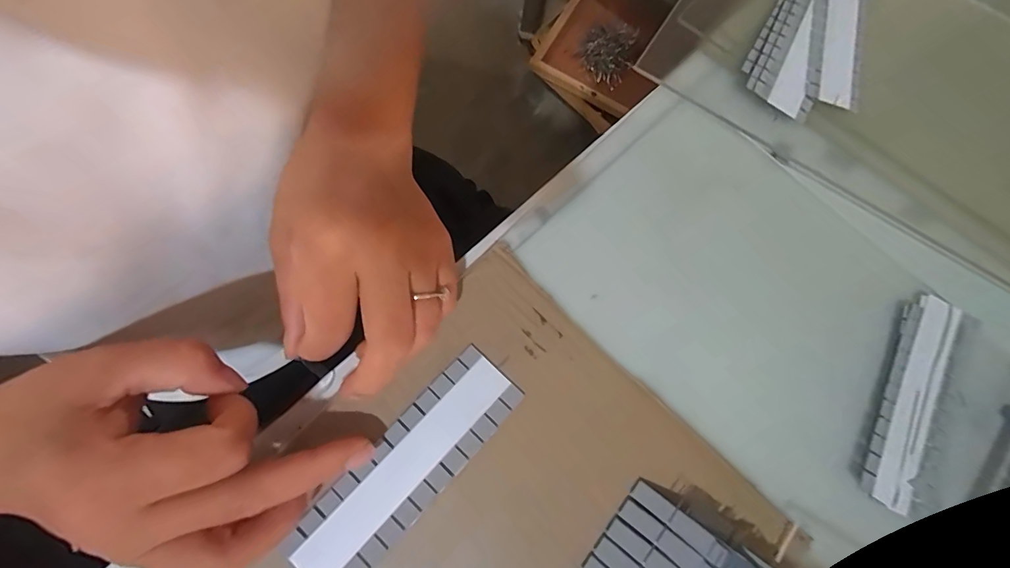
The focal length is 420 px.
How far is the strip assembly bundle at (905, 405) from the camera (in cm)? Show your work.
Endpoints: (937, 295), (881, 504)
Actual size ≈ 12.3 cm
Size in the image = √((937 − 881)² + (504 − 295)²) = 216 px
Depth = focal length × actual size ÷ size in the image = 420 × 12.3 ÷ 216 = 23.9 cm
